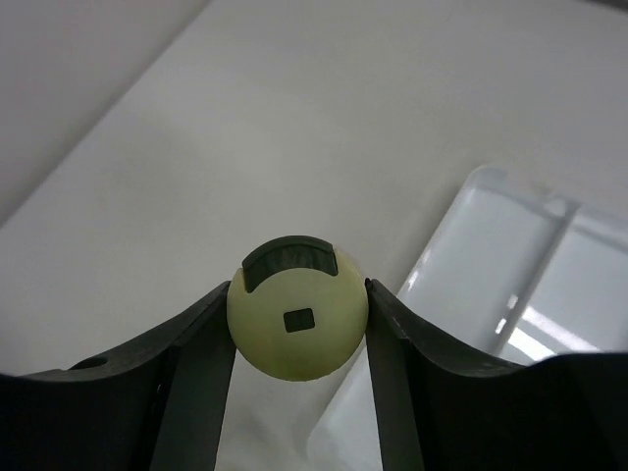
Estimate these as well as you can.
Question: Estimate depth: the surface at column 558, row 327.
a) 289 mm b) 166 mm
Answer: a

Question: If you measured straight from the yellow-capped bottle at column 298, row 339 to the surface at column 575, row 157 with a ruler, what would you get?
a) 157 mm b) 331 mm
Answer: b

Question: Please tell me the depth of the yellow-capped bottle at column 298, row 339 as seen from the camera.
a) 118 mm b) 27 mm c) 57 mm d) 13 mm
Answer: a

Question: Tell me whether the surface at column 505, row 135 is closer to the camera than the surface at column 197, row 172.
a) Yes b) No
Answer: a

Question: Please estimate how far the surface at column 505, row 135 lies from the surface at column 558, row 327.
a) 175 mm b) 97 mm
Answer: a

